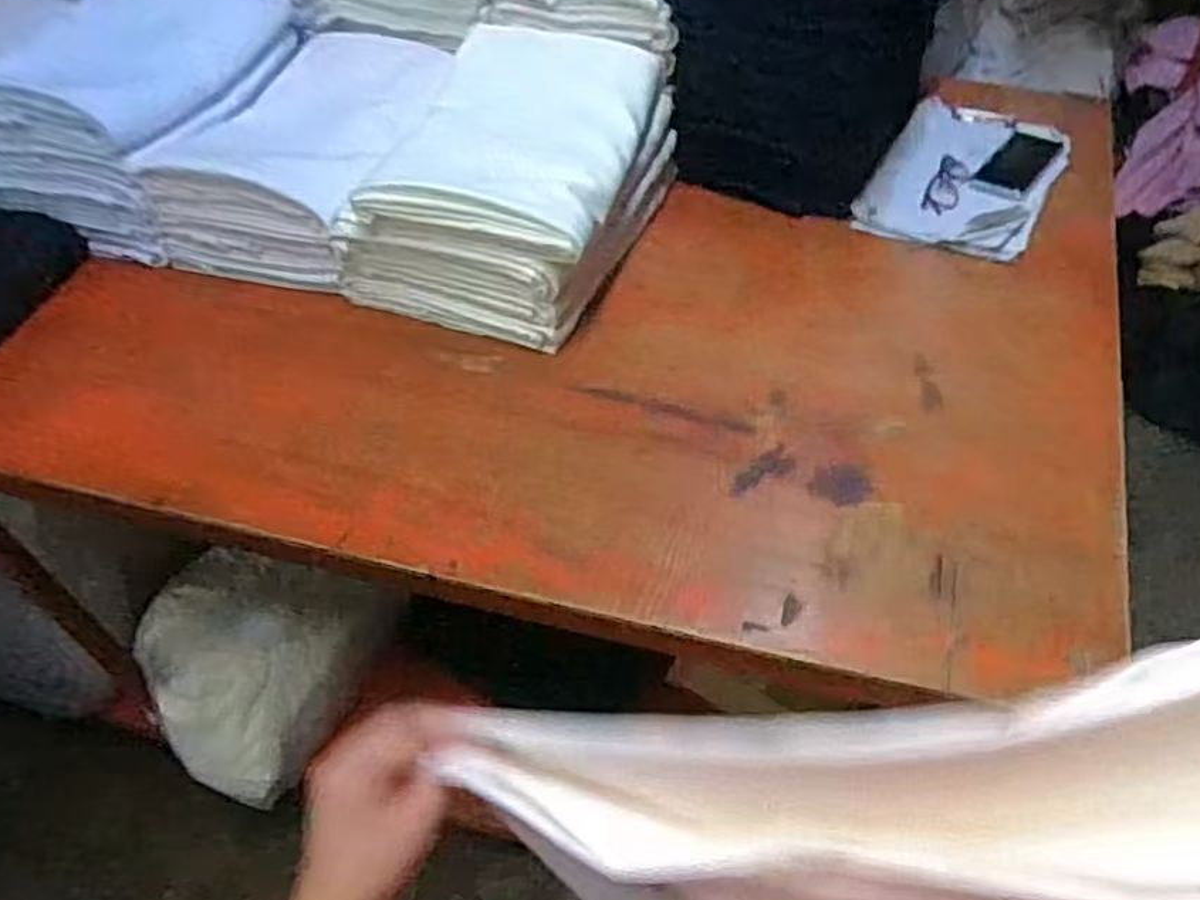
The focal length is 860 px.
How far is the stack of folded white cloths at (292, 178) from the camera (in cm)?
110.8
